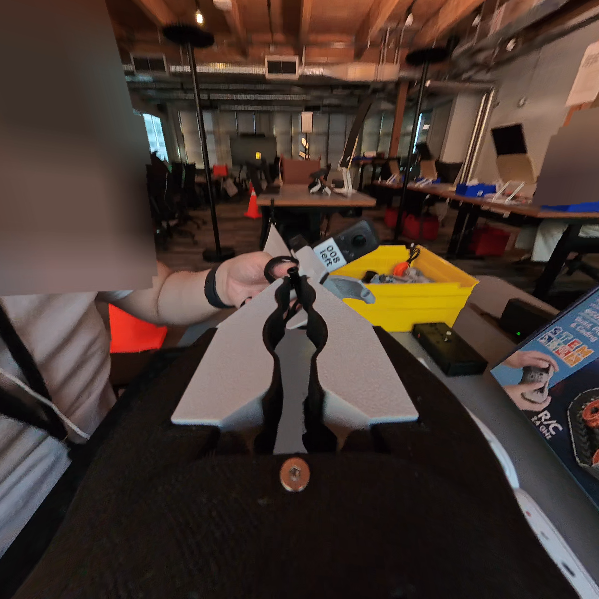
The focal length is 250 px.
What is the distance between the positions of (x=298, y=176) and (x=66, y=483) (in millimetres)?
2834

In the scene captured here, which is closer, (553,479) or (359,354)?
(359,354)

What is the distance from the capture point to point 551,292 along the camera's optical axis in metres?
2.15

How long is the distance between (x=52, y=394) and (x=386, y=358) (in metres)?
0.33

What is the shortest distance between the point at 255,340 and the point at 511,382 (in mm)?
354

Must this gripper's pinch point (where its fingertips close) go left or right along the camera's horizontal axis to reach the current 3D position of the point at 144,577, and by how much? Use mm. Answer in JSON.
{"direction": "left", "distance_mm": 22}

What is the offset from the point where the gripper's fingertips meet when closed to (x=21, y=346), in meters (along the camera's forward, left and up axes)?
(0.068, 0.244, -0.055)

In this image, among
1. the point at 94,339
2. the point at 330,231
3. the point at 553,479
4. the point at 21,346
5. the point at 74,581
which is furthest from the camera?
the point at 330,231

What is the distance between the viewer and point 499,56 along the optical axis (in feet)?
14.83

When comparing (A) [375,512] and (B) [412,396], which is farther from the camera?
(B) [412,396]

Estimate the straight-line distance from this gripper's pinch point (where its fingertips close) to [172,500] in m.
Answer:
0.12

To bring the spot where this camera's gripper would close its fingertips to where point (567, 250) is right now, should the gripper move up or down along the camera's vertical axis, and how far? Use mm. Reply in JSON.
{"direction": "up", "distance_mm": 339}

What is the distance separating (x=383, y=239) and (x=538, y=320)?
3.55 meters

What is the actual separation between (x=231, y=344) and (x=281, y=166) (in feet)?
9.72

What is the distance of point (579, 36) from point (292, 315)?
716.0 centimetres

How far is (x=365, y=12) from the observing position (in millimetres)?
4618

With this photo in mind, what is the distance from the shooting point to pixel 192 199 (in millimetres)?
4272

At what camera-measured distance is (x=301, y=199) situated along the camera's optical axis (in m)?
1.60

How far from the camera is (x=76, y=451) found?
262mm

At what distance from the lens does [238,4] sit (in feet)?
14.22

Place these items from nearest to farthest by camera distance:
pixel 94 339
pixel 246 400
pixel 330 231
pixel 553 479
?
1. pixel 246 400
2. pixel 553 479
3. pixel 94 339
4. pixel 330 231

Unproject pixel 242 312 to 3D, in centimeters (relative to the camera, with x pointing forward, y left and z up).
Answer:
(10.4, 2.3, -0.5)

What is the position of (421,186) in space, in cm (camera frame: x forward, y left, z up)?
(323.2, -157.1, 145.8)

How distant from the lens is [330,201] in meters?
1.54

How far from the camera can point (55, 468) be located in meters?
0.25

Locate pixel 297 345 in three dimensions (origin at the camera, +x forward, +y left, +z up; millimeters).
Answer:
(425, 3, -78)

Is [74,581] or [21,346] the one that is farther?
[21,346]
